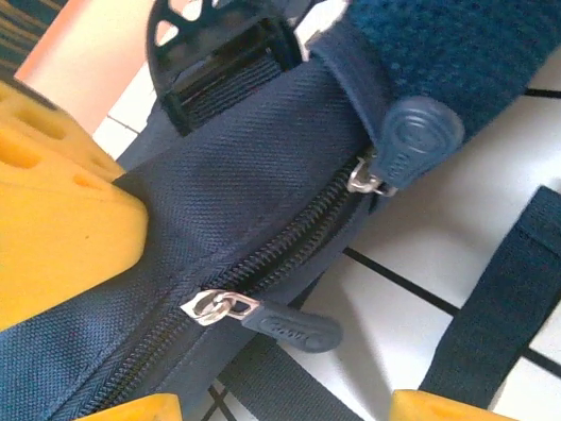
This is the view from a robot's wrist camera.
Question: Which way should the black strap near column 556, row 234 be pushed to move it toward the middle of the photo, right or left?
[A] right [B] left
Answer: B

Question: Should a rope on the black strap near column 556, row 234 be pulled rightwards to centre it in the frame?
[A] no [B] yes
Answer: A

